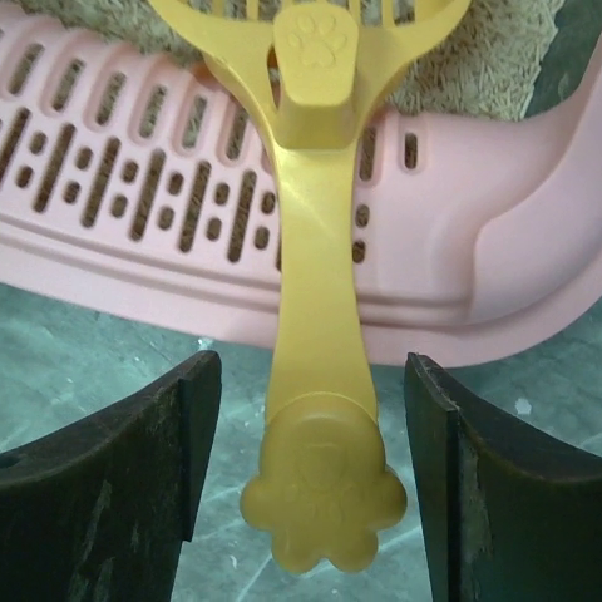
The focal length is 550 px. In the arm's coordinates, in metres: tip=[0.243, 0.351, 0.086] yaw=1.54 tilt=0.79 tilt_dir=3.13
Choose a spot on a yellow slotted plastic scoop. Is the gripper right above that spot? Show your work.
Yellow slotted plastic scoop: at (324, 498)
Going straight down, the gripper lands at: (311, 366)
Error right in the image ≈ 0.004 m
Error up in the image ≈ -0.029 m
Image right, in the arm's axes = (cos(yaw), sin(yaw)) = (cos(1.54), sin(1.54)) = (0.031, 1.000)
Image up, in the arm's axes = (-sin(yaw), cos(yaw)) = (-1.000, 0.031)
Move = error right × image right + error up × image up = 0.004 × (0.031, 1.000) + (-0.029) × (-1.000, 0.031) = (0.029, 0.003) m
Target = tip + move = (0.243, 0.351) + (0.029, 0.003) = (0.272, 0.354) m
Distance to move = √(0.029² + 0.003²) = 0.029 m
Lined up (within 0.02 m)? 0.029 ≥ 0.02, so no
